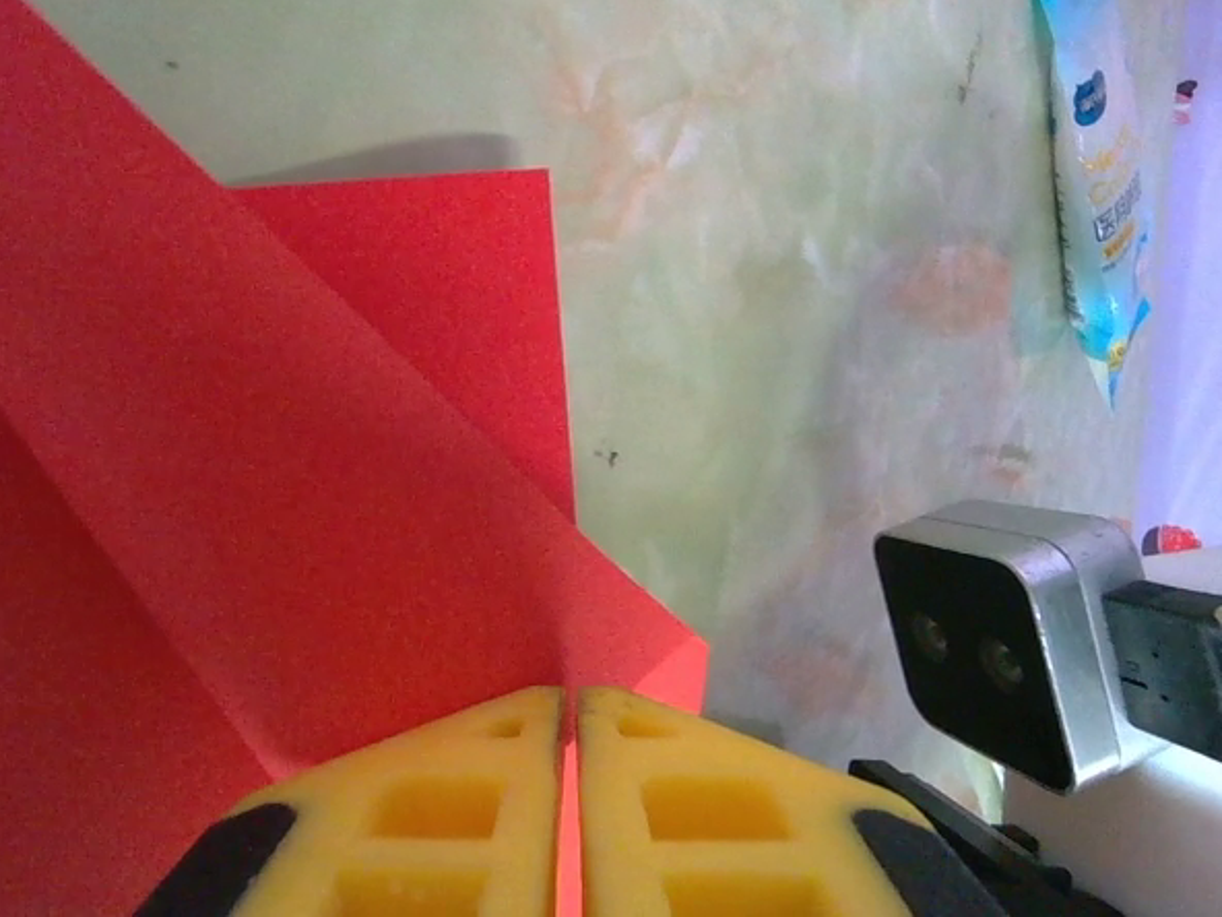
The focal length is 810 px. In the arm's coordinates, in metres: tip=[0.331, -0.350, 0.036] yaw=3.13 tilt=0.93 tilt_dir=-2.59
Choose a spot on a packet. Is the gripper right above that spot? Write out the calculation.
Packet: at (1105, 215)
Going straight down, the gripper lands at: (570, 674)
Error right in the picture ≈ 0.293 m
Error up in the picture ≈ 0.095 m
Picture right, in the arm's axes = (cos(yaw), sin(yaw)) = (cos(3.13), sin(3.13)) = (-1.000, 0.012)
Picture up, in the arm's axes = (-sin(yaw), cos(yaw)) = (-0.012, -1.000)
Move = error right × picture right + error up × picture up = 0.293 × (-1.000, 0.012) + 0.095 × (-0.012, -1.000) = (-0.294, -0.091) m
New position = tip + move = (0.331, -0.350) + (-0.294, -0.091) = (0.037, -0.441) m
Distance to move = √((-0.294)² + (-0.091)²) = 0.308 m
Lined up (within 0.02 m)? 0.308 ≥ 0.02, so no
